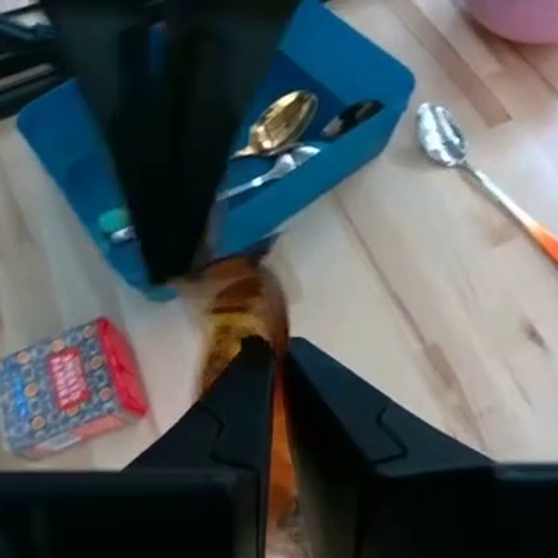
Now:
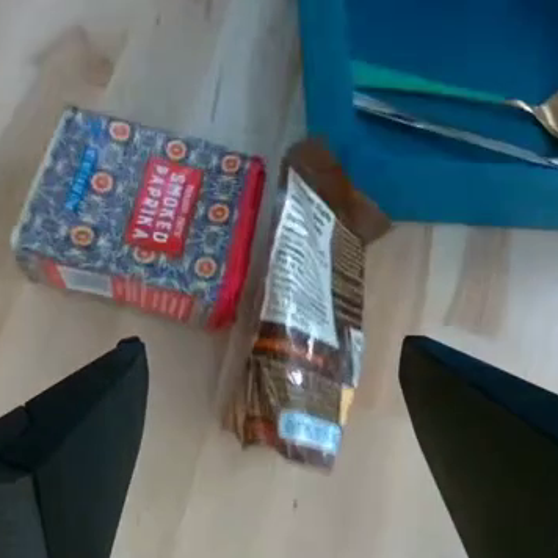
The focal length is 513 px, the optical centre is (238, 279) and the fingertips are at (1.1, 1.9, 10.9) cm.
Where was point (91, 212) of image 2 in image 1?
[35, 408]
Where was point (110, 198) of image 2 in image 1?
[40, 394]
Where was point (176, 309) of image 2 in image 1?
[113, 422]
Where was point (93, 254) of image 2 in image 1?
[48, 428]
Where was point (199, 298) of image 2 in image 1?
[113, 411]
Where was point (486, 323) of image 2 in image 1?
[296, 293]
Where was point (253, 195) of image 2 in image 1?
[108, 338]
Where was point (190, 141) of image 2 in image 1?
[62, 335]
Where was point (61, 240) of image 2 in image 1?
[29, 432]
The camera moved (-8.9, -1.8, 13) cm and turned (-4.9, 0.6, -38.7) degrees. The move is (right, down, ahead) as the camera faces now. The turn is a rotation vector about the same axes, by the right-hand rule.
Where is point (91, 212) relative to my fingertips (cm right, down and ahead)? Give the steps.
Same point in image 1: (35, 408)
Lens distortion: small
Corrected for the turn = (35, 408) rotated by (4.9, -0.6, 38.7) degrees = (8, 210)
Disparity in x = 8 - 91 = -83 px
Pixels from centre = 8 - 238 = -230 px
Depth = (focal length · move right - pixels from centre · move ahead) / disparity = (513 · (-8.9) - (-230) · 13) / (-83) = (-4565.7 - (-2990)) / (-83) = -1575.7 / (-83) = 19.0 cm
Right of the camera = (x - centre x) · depth / focal length = (91 - 238) · 19.0 / 513 = -5.4 cm
Down from the camera = (y - centre y) · depth / focal length = (212 - 279) · 19.0 / 513 = -2.5 cm
Offset = (right, down, depth) - fingertips = (-5.4, -2.5, 19.0) - (1.1, 1.9, 10.9) = (-6.5, -4.4, 8.1) cm
Between the fingers? no
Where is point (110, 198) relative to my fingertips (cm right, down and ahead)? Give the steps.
Same point in image 1: (40, 394)
Lens distortion: small
Corrected for the turn = (40, 394) rotated by (4.9, -0.6, 38.7) degrees = (21, 202)
Disparity in x = 21 - 110 = -89 px
Pixels from centre = 21 - 238 = -217 px
Depth = (focal length · move right - pixels from centre · move ahead) / disparity = (513 · (-8.9) - (-217) · 13) / (-89) = (-4565.7 - (-2821)) / (-89) = -1744.7 / (-89) = 19.6 cm
Right of the camera = (x - centre x) · depth / focal length = (110 - 238) · 19.6 / 513 = -4.9 cm
Down from the camera = (y - centre y) · depth / focal length = (198 - 279) · 19.6 / 513 = -3.1 cm
Offset = (right, down, depth) - fingertips = (-4.9, -3.1, 19.6) - (1.1, 1.9, 10.9) = (-6.0, -5.0, 8.7) cm
Between the fingers? no
